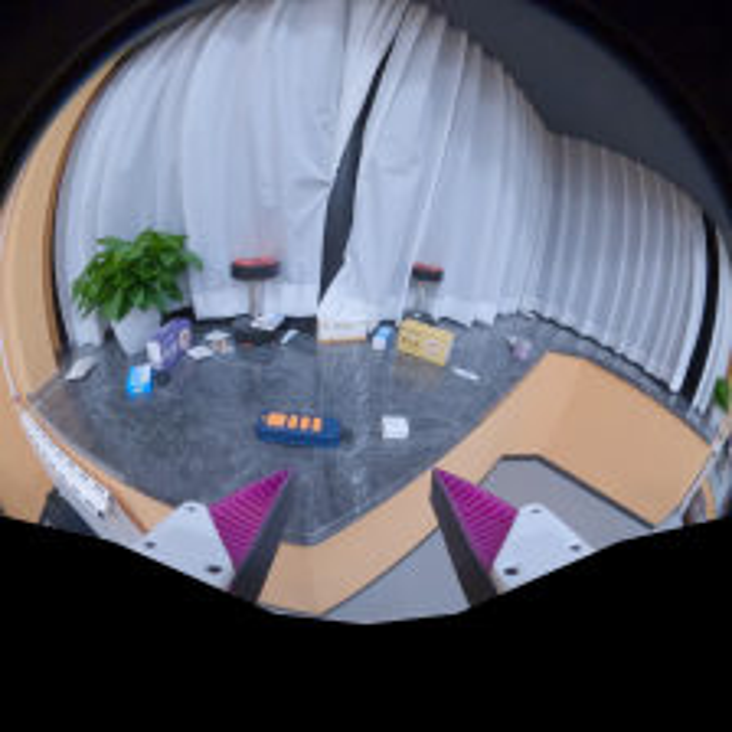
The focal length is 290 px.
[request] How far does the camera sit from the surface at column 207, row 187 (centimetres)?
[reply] 63.9 centimetres
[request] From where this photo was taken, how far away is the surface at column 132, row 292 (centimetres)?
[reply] 57.4 centimetres
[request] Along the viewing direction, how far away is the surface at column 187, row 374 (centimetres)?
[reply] 68.5 centimetres
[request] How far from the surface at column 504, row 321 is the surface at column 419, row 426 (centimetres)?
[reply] 119.4 centimetres
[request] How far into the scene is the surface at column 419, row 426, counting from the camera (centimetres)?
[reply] 63.4 centimetres
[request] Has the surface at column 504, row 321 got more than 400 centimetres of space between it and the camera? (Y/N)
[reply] N
